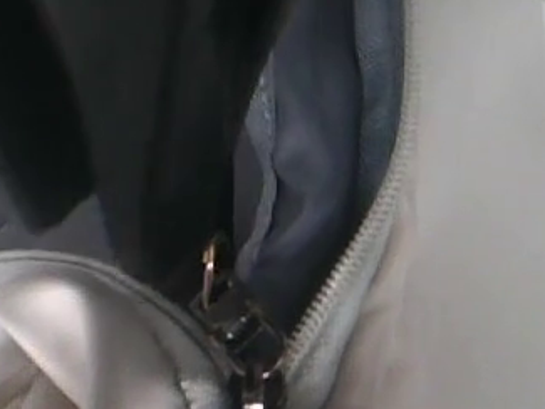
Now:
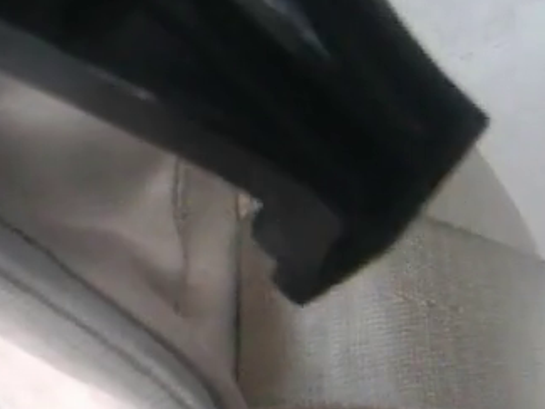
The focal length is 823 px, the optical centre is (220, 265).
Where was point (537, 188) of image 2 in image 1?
out of view
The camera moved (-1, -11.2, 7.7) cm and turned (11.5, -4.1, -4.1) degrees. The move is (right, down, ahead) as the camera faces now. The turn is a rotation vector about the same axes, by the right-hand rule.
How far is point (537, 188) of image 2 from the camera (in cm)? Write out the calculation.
Same point in image 1: out of view, so can't triangulate
Estimated depth: about 29.7 cm
